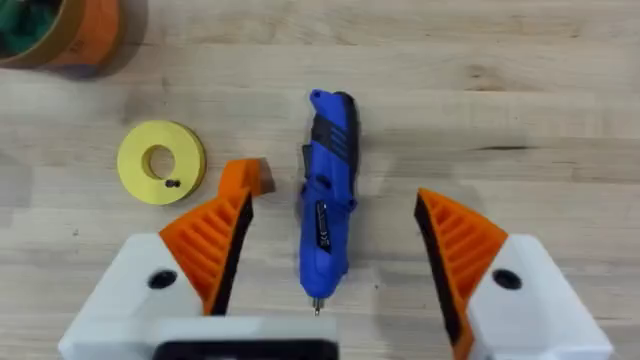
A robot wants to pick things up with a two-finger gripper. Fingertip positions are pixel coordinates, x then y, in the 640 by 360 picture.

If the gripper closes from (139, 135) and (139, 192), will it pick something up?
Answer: No

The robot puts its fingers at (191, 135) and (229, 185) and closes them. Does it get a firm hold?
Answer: No

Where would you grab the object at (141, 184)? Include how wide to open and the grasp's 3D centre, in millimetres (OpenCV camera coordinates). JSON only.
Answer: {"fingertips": [[164, 111], [165, 160]], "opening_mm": 52, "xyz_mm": [-170, -41, 391]}

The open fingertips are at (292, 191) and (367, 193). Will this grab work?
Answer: Yes

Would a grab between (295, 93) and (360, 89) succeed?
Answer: No

